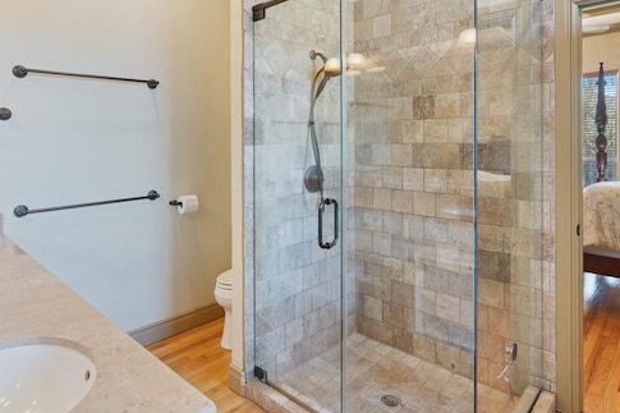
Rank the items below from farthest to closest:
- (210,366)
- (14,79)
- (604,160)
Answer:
(604,160), (210,366), (14,79)

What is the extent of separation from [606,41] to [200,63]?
469 centimetres

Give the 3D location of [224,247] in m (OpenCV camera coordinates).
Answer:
(-0.65, 0.31, 3.14)

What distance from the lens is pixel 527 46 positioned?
80.9 inches

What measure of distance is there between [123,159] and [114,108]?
305 mm

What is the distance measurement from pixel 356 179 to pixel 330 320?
93 cm

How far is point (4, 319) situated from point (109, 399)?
0.52 metres

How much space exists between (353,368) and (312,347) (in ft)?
0.90

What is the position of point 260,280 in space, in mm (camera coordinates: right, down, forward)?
(-279, 412, 2314)

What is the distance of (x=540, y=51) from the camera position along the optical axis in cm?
205

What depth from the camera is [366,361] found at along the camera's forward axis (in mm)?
2602

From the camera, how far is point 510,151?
2082 mm

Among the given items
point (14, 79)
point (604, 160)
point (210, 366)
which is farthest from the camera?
point (604, 160)

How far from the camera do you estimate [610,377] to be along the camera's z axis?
8.07ft

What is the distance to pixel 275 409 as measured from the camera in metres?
2.07

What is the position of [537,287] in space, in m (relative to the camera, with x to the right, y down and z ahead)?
(1.13, 0.40, 2.13)

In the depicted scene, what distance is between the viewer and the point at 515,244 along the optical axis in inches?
84.8

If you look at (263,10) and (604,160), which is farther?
(604,160)

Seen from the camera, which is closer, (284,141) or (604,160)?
(284,141)

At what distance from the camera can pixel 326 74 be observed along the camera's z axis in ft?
8.29

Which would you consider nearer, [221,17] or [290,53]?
[290,53]

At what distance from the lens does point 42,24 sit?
214 cm

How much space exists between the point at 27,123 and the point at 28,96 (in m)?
0.14
